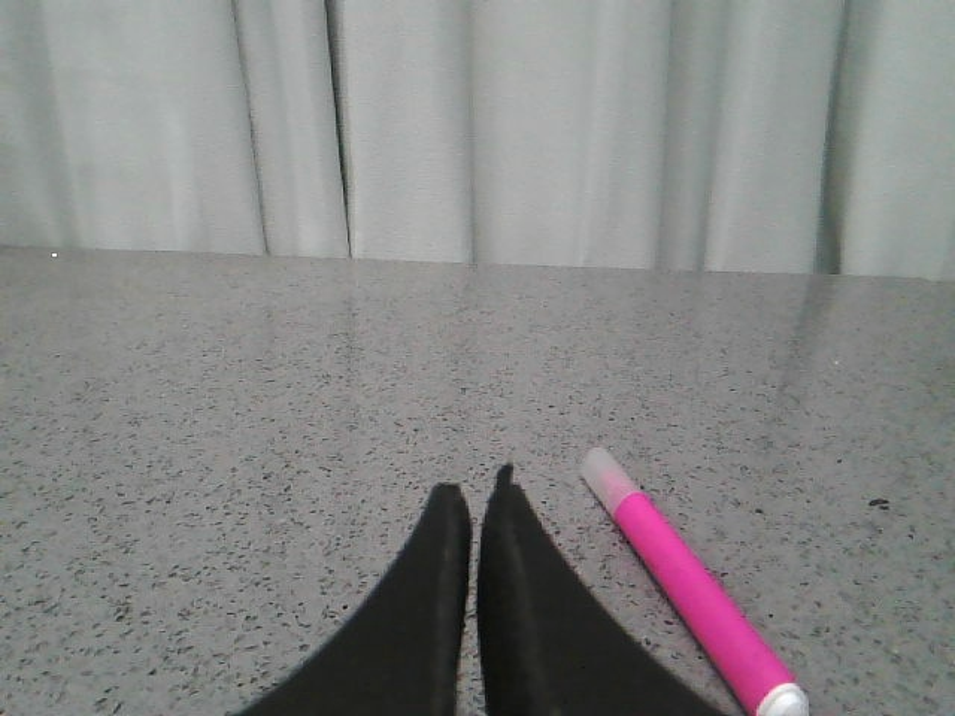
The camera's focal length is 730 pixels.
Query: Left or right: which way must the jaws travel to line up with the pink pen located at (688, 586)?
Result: right
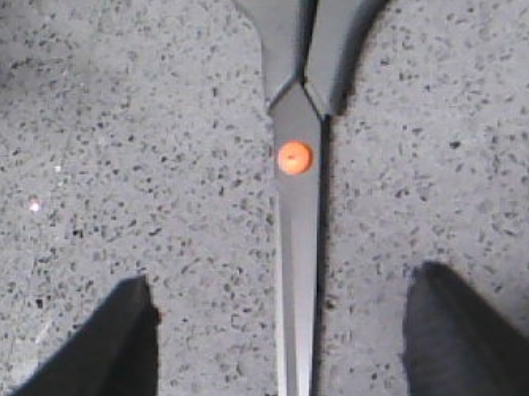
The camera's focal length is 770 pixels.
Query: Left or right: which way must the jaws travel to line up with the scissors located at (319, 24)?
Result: right
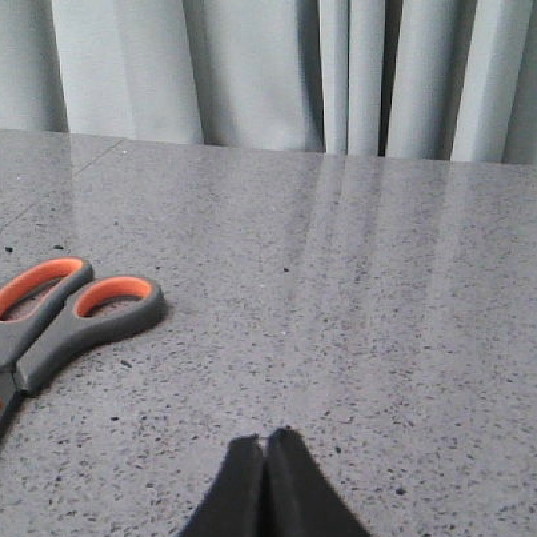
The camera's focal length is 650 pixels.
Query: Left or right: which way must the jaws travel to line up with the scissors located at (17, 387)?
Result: left
